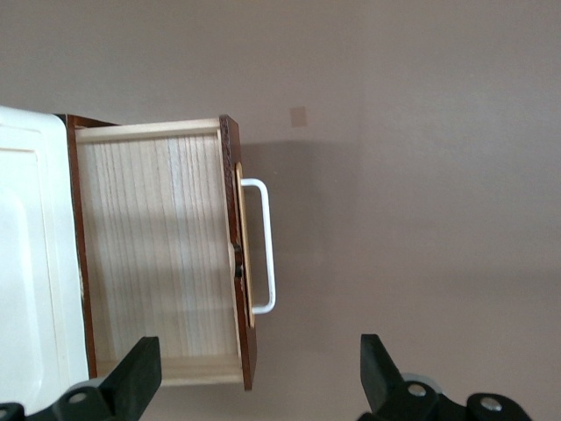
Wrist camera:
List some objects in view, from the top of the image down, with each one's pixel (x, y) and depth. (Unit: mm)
1. wooden drawer cabinet: [159, 209], 416 mm
2. white plastic tray: [42, 345], 330 mm

